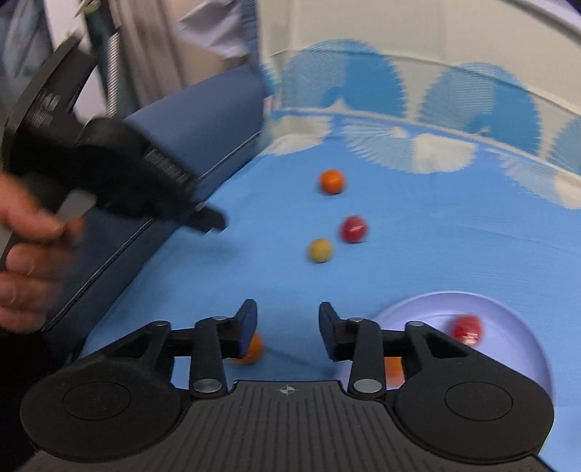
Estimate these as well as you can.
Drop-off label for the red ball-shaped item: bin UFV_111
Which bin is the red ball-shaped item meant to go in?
Bin UFV_111
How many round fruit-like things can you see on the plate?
Two of them
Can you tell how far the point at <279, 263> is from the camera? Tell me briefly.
Depth: 31.5 cm.
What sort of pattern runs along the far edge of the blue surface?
It has large rounded shapes in blue and cream.
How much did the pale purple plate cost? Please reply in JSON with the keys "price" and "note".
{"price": null, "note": "The photo can't show what the plate cost."}
